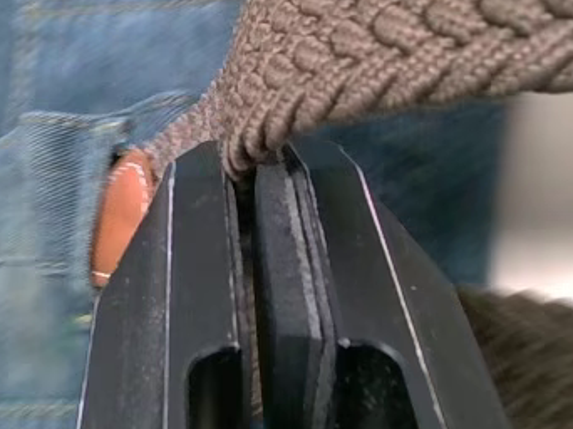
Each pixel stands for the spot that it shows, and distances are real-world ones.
Measured point to point, point [330, 419] and point [188, 183] are 2.9 cm apart.
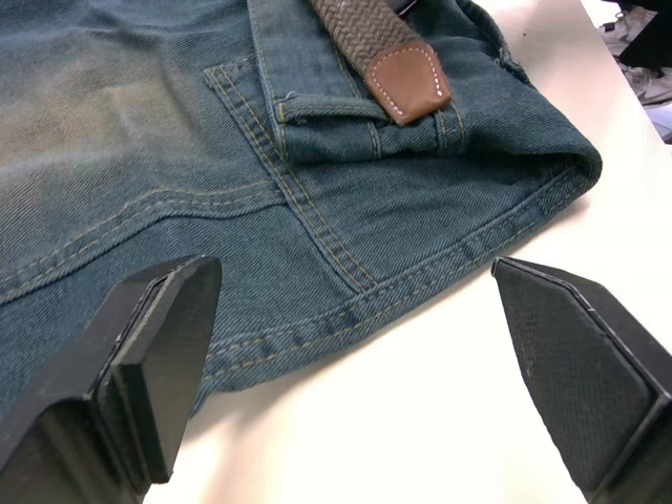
Measured point to point, point [274, 482] and point [485, 172] are 14.1 cm apart.
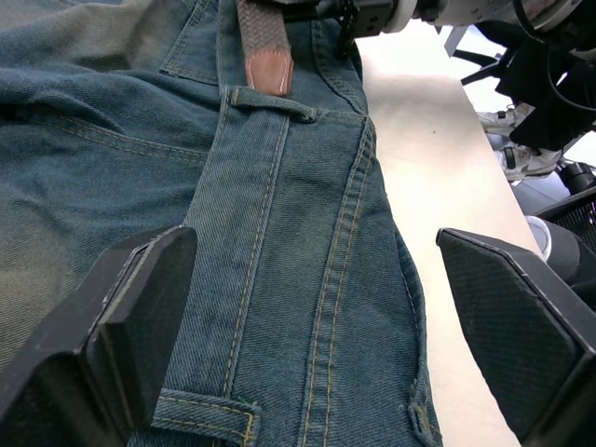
Measured point to point, point [88, 119] and point [546, 432] are 18.1 cm apart.
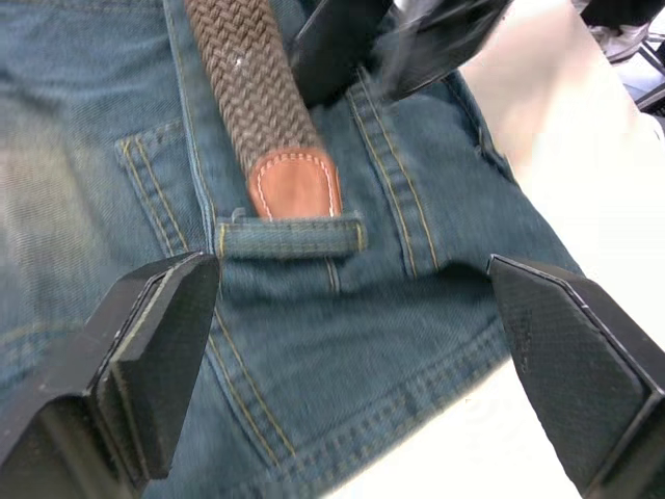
Measured point to point, point [370, 359] and point [269, 92] are 10.9 cm apart.
